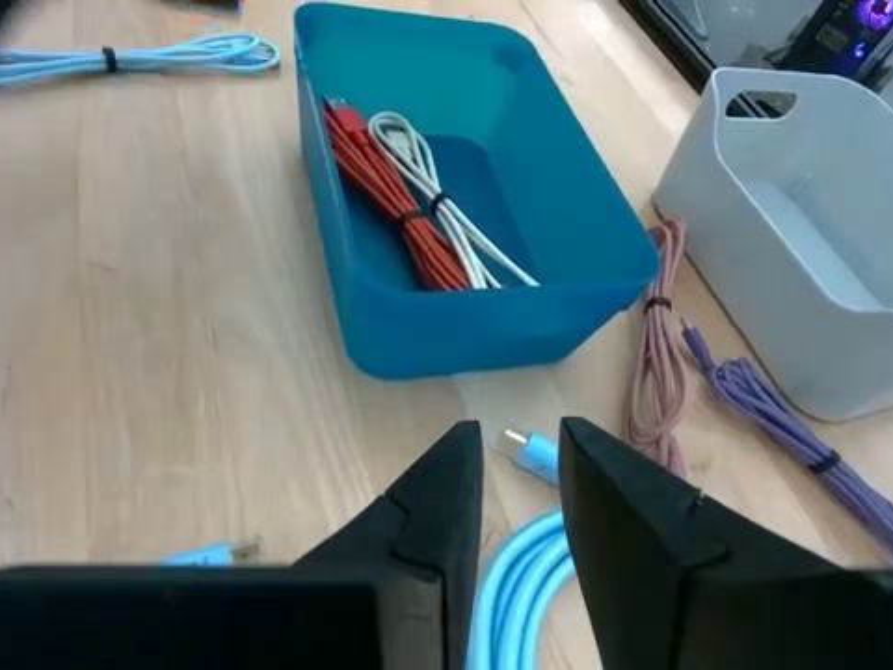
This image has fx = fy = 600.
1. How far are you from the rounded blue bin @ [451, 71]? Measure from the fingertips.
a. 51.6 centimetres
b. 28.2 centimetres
b. 28.2 centimetres
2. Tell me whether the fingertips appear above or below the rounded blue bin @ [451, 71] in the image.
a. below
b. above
a. below
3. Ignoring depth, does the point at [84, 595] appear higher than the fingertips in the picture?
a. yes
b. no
b. no
